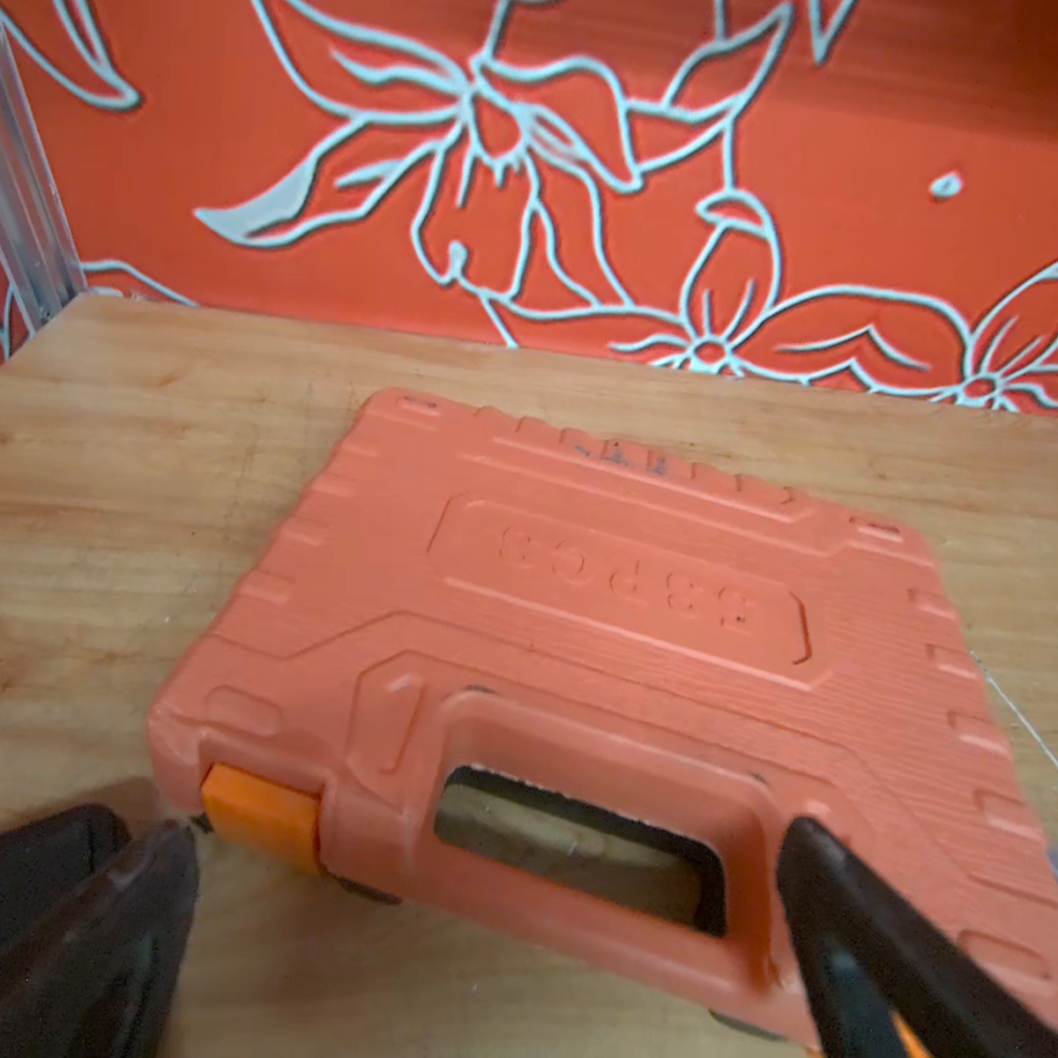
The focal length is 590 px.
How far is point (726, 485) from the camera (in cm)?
26.5
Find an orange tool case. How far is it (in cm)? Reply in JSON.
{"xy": [607, 622], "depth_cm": 20.8}
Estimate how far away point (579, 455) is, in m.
0.27
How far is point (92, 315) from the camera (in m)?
0.43
